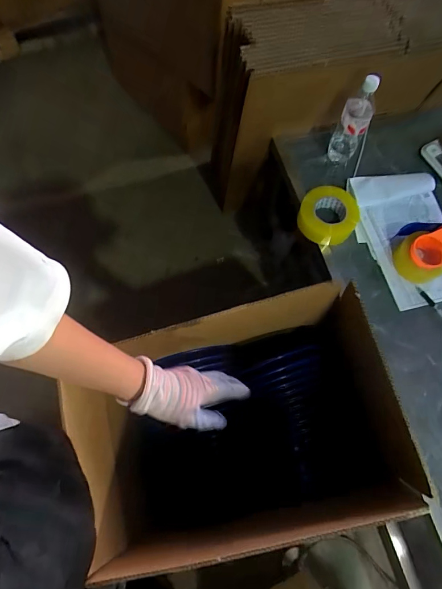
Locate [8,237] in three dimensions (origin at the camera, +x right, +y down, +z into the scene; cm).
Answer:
(-17.2, -4.6, 29.7)

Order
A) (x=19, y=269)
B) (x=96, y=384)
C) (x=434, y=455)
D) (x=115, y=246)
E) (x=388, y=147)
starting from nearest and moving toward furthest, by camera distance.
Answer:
1. (x=19, y=269)
2. (x=96, y=384)
3. (x=434, y=455)
4. (x=388, y=147)
5. (x=115, y=246)

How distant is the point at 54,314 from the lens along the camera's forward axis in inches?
13.94

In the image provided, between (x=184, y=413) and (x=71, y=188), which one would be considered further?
(x=71, y=188)

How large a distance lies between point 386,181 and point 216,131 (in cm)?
63.3

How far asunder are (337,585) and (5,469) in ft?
3.538

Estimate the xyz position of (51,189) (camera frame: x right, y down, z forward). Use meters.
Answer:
(-0.666, -0.411, 1.442)

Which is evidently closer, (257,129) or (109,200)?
(257,129)

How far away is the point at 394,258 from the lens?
2.828 ft

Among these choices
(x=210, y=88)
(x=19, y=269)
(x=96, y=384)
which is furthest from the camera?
(x=210, y=88)

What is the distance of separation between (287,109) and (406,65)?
286 millimetres

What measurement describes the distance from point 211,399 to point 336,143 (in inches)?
30.08

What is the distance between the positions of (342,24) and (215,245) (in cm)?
78.3

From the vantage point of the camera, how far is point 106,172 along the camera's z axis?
1444 millimetres

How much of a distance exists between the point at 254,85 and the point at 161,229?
700mm

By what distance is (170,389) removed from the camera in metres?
0.444

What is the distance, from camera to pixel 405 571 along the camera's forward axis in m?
0.974

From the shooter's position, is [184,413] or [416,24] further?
[416,24]

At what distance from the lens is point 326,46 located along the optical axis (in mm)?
852

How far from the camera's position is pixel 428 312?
2.739 feet

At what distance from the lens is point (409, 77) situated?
0.897 metres

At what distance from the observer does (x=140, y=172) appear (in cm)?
140.1

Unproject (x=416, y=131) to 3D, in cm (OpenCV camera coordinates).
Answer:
(54.1, -44.9, 101.4)
